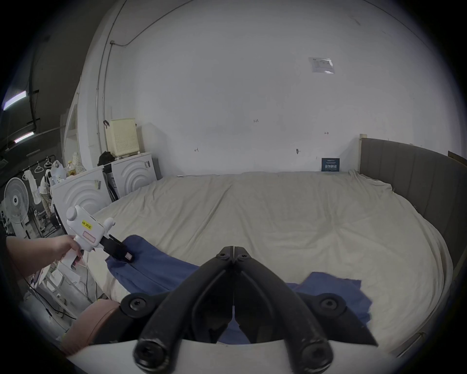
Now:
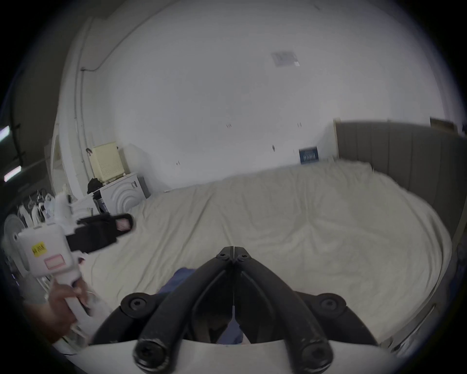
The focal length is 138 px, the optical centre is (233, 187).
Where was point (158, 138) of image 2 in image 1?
[180, 122]
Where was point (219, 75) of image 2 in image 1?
[251, 70]
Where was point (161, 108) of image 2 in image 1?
[187, 93]
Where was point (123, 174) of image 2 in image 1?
[137, 152]
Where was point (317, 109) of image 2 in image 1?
[342, 121]
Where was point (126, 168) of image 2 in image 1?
[142, 146]
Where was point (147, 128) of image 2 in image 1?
[170, 110]
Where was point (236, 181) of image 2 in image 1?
[253, 177]
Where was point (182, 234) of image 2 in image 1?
[197, 220]
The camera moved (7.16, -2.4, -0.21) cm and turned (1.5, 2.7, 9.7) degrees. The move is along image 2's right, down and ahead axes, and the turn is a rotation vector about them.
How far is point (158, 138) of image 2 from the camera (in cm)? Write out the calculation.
In image 1: (180, 122)
Lens distortion: too large to triangulate
Depth by eye ~ 133.7 cm
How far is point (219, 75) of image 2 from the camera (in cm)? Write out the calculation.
In image 1: (251, 70)
Lens distortion: too large to triangulate
Depth by eye ~ 99.0 cm
